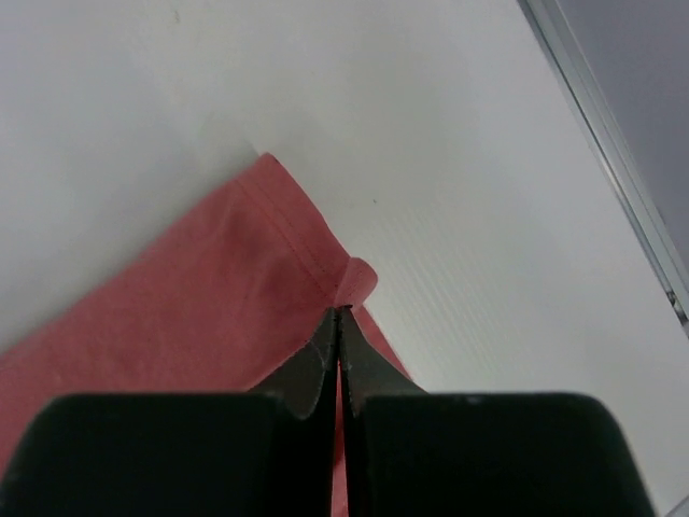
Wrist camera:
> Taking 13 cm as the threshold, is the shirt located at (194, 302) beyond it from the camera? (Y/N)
Y
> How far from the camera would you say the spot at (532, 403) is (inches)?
The depth of the spot at (532, 403) is 1.3 in.
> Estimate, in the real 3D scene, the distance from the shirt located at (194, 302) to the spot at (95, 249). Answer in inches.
Between the shirt located at (194, 302) and the spot at (95, 249), the distance is 2.1 in.
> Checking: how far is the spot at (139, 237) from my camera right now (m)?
The depth of the spot at (139, 237) is 0.209 m.
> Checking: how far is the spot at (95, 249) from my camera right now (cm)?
Seen from the camera, the spot at (95, 249) lies at a depth of 20.4 cm.
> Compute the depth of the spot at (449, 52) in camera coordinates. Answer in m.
The spot at (449, 52) appears at a camera distance of 0.244 m.
